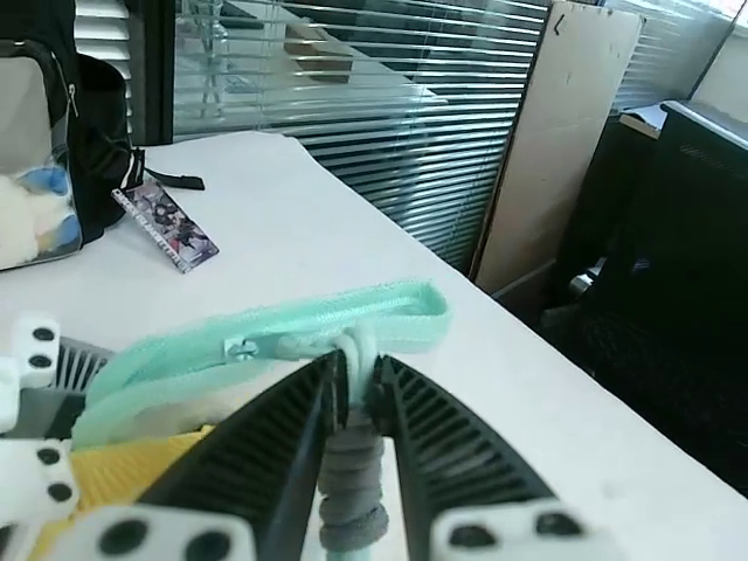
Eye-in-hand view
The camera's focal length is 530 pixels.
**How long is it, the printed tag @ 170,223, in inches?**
3.6 inches.

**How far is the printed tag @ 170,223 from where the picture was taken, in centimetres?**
49.3 centimetres.

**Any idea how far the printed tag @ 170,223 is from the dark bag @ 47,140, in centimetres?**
12.2 centimetres.

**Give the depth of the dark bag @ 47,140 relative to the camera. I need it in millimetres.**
395 millimetres.

